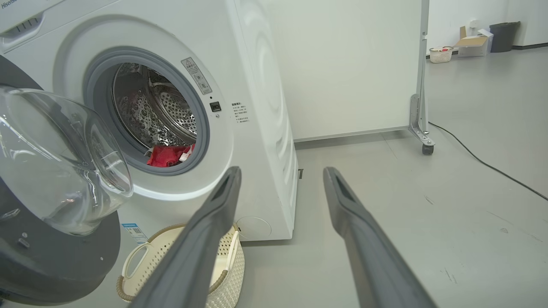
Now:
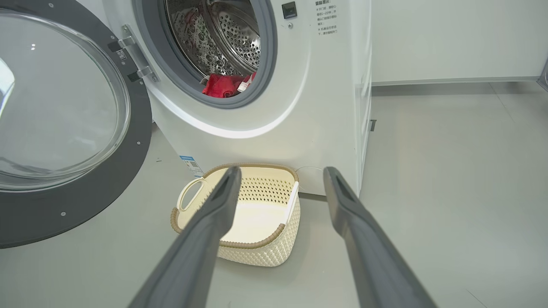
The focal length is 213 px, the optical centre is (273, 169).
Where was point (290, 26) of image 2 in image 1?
[217, 116]
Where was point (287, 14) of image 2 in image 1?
[213, 108]
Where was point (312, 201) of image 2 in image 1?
[254, 248]
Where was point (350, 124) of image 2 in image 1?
[272, 180]
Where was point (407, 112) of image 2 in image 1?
[325, 160]
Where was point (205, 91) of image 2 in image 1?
[150, 162]
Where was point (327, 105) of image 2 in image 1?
[252, 168]
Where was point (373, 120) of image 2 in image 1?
[300, 170]
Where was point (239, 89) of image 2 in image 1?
[181, 159]
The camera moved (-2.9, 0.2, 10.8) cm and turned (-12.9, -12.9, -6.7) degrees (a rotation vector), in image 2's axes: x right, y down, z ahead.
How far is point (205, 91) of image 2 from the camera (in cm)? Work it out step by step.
In image 1: (150, 162)
Lens distortion: small
Without the rotation = (150, 162) rotated by (12.9, 12.9, 6.7) degrees = (208, 105)
Shift in y = 105 - 91 = 14 px
Pixels from centre = 105 - 169 = -64 px
Depth = (focal length · move down - pixels from centre · move ahead) / shift = (213 · 0.2 - (-64) · 10.8) / 14 = (42.6 - (-691.2)) / 14 = 733.8 / 14 = 52.4 cm
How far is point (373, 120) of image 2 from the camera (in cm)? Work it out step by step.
In image 1: (300, 170)
Lens distortion: small
Without the rotation = (300, 170) rotated by (12.9, 12.9, 6.7) degrees = (355, 126)
Shift in x = 355 - 373 = -18 px
Pixels from centre = 355 - 273 = 82 px
Depth = (focal length · move right - pixels from centre · move ahead) / shift = (213 · (-2.9) - 82 · 10.8) / (-18) = (-617.7 - 885.6) / (-18) = -1503.3 / (-18) = 83.5 cm
